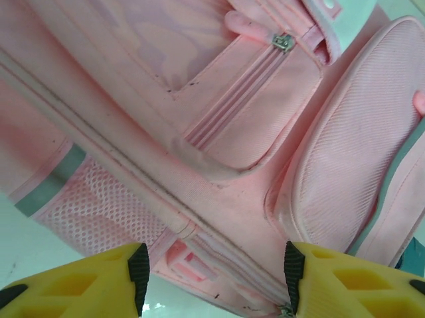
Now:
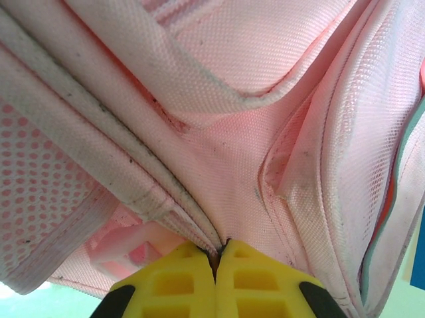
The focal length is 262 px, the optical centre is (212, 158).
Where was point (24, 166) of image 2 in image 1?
[137, 208]
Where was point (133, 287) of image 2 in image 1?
on the gripper
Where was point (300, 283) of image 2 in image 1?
on the gripper
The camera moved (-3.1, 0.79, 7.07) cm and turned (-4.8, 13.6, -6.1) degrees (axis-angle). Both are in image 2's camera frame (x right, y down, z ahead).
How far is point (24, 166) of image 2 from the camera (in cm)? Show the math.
Match in image 1: (137, 208)
Lens distortion: small
With the camera's turn undone = (137, 208) rotated by (4.8, -13.6, 6.1) degrees = (60, 177)
Disparity in x = 60 − 24 = 36 px
Pixels from centre = 60 − 212 = -152 px
Depth = (focal length × move right − pixels from centre × move ahead) / disparity = (262 × (-3.1) − (-152) × 7.07) / 36 = (-812.2 − (-1074.64)) / 36 = 262.44 / 36 = 7.3 cm
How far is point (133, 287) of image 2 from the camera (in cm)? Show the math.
Match in image 1: it moves with the camera, so can't triangulate
Depth by eye ≈ 6.2 cm
